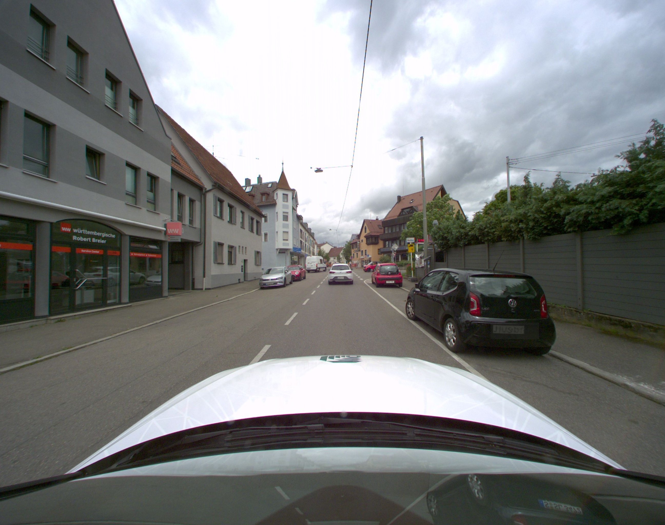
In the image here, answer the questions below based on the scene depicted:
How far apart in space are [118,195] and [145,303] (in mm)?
4396

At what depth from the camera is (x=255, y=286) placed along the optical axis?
59.2ft

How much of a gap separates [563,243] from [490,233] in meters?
2.71

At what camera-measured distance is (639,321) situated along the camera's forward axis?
4.68 metres

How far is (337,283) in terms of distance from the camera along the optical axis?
1770 cm

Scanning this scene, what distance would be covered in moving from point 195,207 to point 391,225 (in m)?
39.6

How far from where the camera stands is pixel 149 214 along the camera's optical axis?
36.0ft

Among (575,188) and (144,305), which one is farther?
(144,305)

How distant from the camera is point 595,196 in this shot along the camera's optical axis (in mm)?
5270

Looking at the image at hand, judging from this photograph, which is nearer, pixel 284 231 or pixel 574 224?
pixel 574 224

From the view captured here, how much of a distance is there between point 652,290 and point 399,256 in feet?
143

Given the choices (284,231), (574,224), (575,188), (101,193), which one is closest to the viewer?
(574,224)

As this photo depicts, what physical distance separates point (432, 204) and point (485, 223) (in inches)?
534

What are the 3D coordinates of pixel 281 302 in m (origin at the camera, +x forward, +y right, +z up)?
(9.80, -2.21, -1.62)

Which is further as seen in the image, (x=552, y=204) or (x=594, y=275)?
(x=552, y=204)

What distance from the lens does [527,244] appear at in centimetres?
747

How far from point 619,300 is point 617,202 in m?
1.95

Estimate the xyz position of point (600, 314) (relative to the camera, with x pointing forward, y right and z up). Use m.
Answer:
(5.36, 5.68, -1.13)

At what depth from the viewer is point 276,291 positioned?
14.6 metres

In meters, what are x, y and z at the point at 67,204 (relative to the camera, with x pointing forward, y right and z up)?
(7.68, -8.31, 1.71)

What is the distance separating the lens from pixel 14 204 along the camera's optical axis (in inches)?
251

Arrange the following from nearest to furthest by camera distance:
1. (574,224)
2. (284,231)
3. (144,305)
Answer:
(574,224), (144,305), (284,231)

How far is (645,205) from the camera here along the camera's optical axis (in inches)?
181
